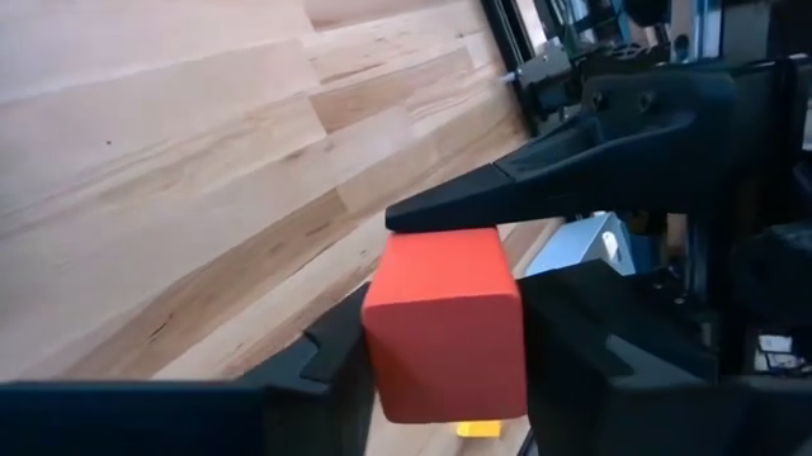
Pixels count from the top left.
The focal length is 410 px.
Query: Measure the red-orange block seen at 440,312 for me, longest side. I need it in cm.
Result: 4.5 cm
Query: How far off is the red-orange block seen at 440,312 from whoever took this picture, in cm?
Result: 7.5 cm
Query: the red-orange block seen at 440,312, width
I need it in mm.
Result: 29 mm
